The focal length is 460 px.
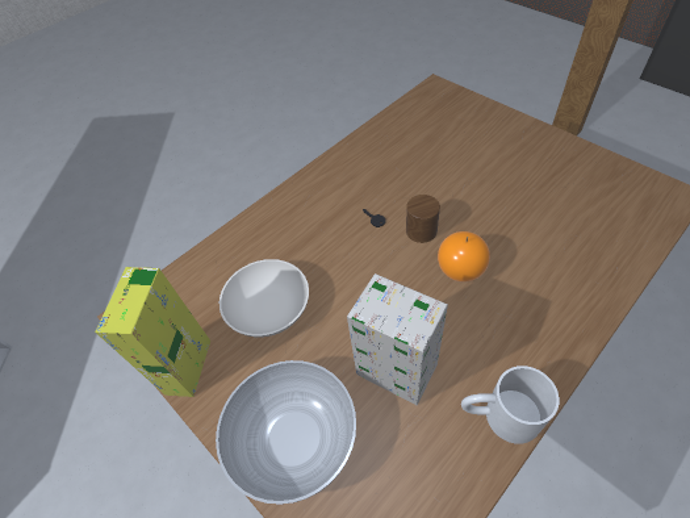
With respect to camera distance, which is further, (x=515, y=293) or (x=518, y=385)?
(x=515, y=293)

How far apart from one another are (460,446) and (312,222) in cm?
43.2

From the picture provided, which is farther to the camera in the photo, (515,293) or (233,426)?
(515,293)

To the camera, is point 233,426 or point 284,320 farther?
point 284,320

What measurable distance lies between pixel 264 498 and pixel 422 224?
0.437 metres

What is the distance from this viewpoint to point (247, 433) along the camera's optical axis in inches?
22.98

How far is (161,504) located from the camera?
122.3 centimetres

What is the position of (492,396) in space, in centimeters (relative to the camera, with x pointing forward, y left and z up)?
(53.0, -17.2, -16.0)

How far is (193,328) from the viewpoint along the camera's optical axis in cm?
62.8

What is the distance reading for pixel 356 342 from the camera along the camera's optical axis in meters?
0.544

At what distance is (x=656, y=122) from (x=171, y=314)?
7.146 feet

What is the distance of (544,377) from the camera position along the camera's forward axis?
1.740 feet

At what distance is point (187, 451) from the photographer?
129.9 centimetres

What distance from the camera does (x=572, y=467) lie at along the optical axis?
1.179m

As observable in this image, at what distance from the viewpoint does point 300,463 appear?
0.565 meters

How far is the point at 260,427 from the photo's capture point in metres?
0.594

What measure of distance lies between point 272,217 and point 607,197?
584mm

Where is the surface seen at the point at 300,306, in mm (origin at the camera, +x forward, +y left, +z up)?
(688, 66, -72)

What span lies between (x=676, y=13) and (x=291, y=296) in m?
2.161

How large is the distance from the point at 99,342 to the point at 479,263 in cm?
135.8

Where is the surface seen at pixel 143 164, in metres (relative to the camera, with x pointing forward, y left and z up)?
(2.064, 0.881, 0.412)
